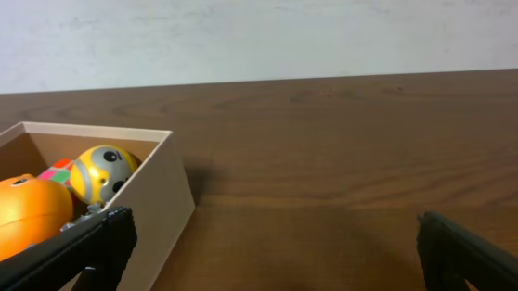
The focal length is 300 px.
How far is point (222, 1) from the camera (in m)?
0.542
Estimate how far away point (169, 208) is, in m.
0.285
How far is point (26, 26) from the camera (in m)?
0.590
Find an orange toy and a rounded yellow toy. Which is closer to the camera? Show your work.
Orange toy: pixel (26, 204), depth ≈ 23.1 cm
Rounded yellow toy: pixel (104, 167), depth ≈ 27.2 cm
Depths: 23.1 < 27.2
Closer to the camera: orange toy
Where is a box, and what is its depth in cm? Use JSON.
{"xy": [34, 144], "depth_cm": 32.5}
